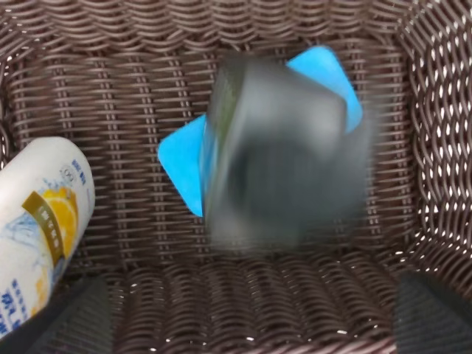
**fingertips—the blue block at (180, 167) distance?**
approximately 15.1 centimetres

